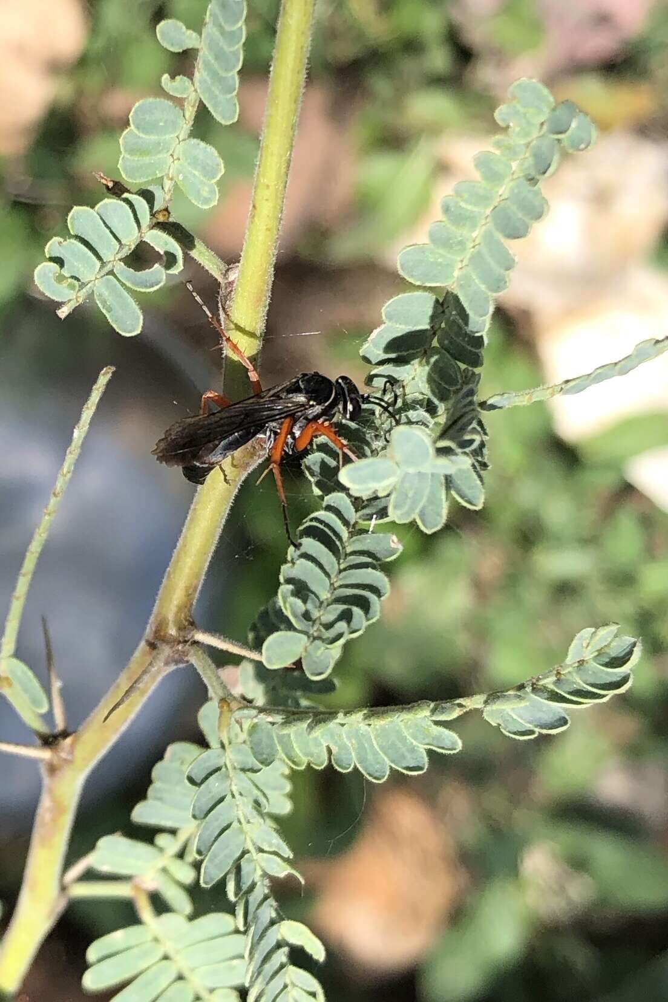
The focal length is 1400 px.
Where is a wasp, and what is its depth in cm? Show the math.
Location: (263, 420)
Edges: (152, 450), (381, 398)
Apparent size = √((381 − 152)² + (450 − 398)²) = 235 px
Actual size ≈ 1.7 cm
Distance from the camera = focal length × actual size ÷ apparent size = 1400 × 1.7 ÷ 235 = 10.1 cm
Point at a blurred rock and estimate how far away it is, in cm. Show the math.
Location: (388, 884)
Edges: (358, 973), (425, 800)
Apparent size = √((425 − 358)² + (973 − 800)²) = 186 px
Actual size ≈ 2.7 cm
Distance from the camera = focal length × actual size ÷ apparent size = 1400 × 2.7 ÷ 186 = 20.3 cm
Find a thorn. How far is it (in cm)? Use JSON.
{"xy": [54, 683], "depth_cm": 10.6}
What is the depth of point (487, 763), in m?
0.199
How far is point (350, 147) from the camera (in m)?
0.209
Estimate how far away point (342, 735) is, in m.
0.089
